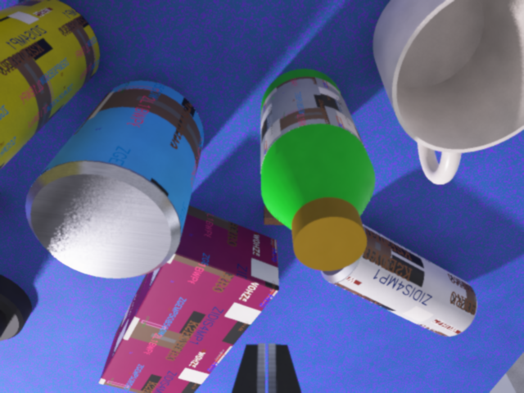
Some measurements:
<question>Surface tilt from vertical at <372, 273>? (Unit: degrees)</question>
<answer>66</answer>
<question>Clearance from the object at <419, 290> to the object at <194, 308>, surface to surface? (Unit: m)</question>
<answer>0.035</answer>
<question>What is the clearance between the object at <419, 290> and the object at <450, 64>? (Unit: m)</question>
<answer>0.065</answer>
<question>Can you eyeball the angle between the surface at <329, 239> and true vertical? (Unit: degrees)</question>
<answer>90</answer>
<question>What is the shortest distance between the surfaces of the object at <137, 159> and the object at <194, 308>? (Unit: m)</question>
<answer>0.029</answer>
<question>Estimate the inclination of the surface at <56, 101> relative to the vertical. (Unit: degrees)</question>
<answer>0</answer>
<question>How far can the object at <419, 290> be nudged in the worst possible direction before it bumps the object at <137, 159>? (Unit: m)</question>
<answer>0.128</answer>
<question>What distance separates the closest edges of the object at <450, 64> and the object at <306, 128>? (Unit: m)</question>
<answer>0.020</answer>
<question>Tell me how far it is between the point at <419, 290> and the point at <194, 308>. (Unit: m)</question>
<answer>0.176</answer>
